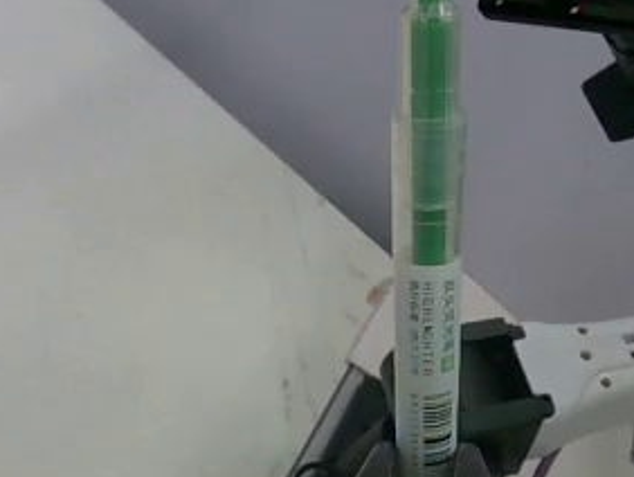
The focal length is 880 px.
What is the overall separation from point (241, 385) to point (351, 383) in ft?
0.297

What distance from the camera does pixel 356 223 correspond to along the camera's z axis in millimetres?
781

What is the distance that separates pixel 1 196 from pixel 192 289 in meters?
0.119

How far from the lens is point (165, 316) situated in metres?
0.551

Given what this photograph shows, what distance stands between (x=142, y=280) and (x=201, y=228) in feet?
0.251

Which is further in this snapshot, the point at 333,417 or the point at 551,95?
the point at 551,95

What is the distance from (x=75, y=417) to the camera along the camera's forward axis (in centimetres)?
46.8

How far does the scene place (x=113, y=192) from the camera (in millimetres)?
598

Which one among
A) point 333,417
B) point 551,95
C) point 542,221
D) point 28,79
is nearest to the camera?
point 333,417

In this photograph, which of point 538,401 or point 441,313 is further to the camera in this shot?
point 538,401

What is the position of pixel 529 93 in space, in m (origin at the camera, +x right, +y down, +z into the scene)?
(0.165, -0.112, 0.683)

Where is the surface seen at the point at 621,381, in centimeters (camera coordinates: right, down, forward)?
(15.9, 7.4, 43.8)

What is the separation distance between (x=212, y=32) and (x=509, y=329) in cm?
40.8

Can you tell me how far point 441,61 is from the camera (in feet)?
0.376

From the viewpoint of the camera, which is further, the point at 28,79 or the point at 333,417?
the point at 28,79

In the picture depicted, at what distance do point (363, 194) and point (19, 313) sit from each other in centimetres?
34.6

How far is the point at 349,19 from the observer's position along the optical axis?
0.710 m

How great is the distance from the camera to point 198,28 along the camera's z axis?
2.480ft

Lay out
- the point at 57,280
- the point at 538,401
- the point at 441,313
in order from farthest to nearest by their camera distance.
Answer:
the point at 57,280, the point at 538,401, the point at 441,313

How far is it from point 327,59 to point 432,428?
0.621m

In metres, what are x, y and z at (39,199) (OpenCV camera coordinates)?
(-0.161, -0.021, 0.557)

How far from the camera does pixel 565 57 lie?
66.3cm

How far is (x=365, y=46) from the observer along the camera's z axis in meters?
0.714
